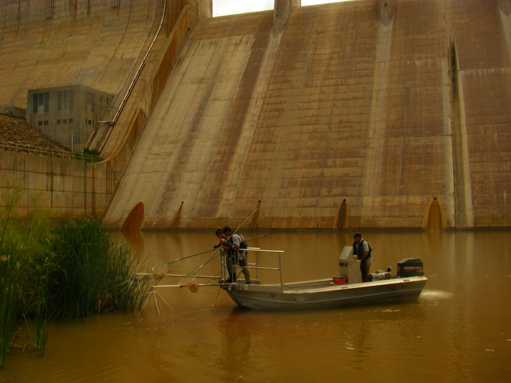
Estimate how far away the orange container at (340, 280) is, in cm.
973.4
